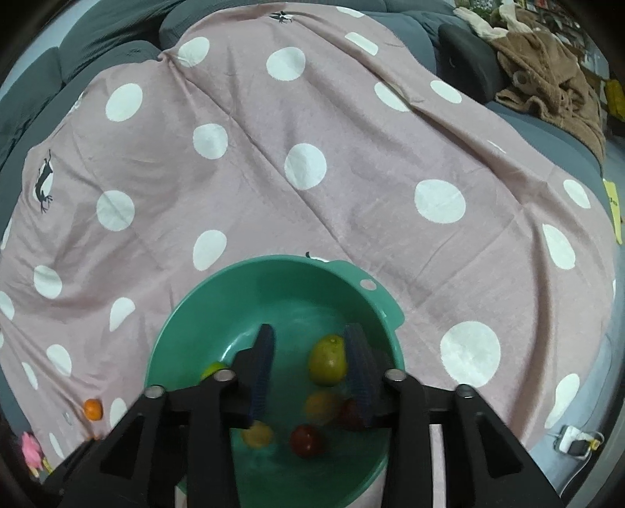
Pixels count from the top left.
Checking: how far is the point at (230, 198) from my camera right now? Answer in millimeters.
About 363 millimeters
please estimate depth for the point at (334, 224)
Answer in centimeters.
About 31.4 centimeters
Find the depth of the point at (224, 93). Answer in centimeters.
About 30.0 centimeters
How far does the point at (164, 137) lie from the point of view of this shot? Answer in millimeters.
About 284 millimeters
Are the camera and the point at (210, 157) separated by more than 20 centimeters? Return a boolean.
True
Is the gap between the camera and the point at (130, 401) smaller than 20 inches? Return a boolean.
True
